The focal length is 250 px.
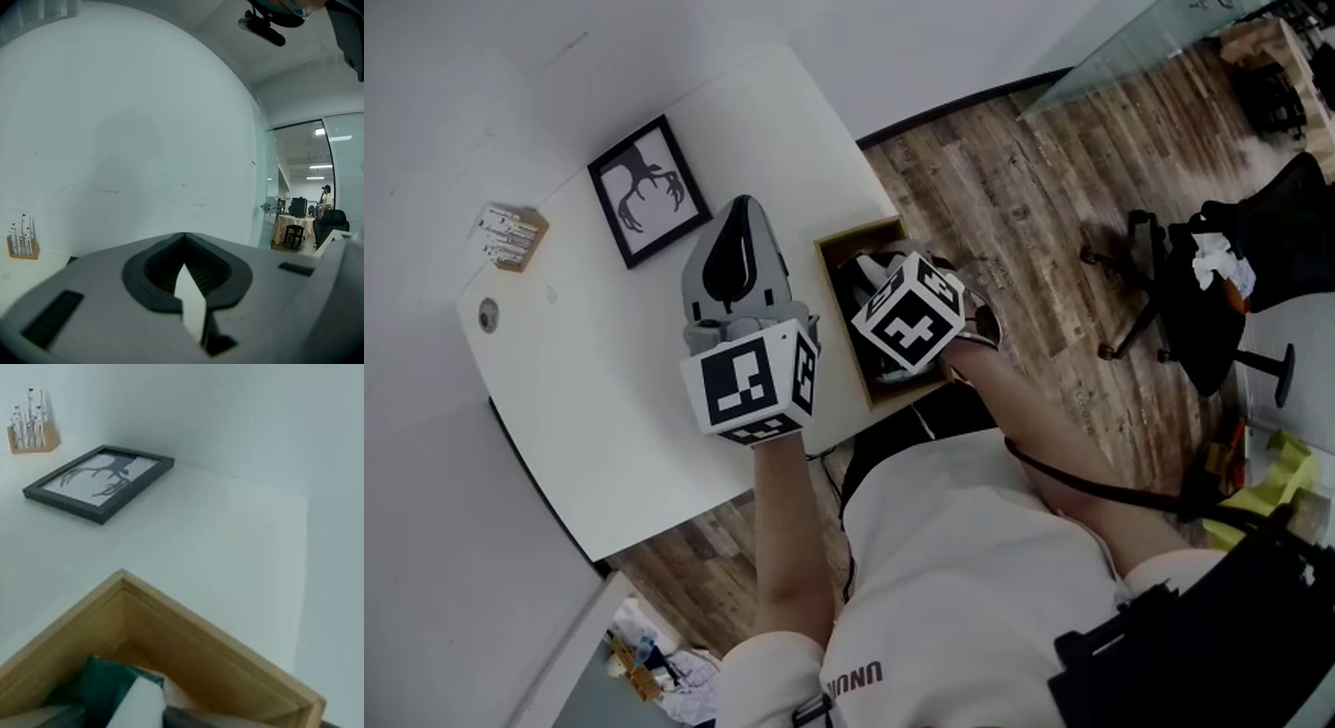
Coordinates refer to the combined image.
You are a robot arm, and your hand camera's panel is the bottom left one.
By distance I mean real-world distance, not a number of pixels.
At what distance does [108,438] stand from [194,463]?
0.549ft

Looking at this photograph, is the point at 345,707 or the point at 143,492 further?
the point at 143,492

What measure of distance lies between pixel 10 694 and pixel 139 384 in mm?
431

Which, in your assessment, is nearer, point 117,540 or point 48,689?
point 48,689

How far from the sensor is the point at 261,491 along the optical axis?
37.7 centimetres

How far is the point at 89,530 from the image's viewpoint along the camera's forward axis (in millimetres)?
277

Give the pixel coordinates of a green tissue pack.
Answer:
(92, 679)

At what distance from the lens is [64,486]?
1.091ft

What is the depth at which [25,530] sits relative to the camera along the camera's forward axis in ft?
0.879

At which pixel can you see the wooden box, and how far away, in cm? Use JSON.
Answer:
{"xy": [228, 650], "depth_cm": 10.8}

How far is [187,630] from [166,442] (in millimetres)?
360

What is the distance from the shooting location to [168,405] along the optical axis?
0.371 m

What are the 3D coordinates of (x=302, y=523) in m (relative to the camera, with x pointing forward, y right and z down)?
(0.328, 0.160, -0.032)

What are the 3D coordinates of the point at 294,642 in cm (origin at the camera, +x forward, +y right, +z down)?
(20.0, 9.9, 7.8)

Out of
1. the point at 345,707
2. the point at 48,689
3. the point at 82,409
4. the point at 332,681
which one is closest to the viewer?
the point at 48,689

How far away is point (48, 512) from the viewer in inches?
11.77

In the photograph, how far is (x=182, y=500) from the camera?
338 mm

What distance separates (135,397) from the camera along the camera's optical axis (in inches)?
14.90

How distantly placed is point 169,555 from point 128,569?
4.7cm
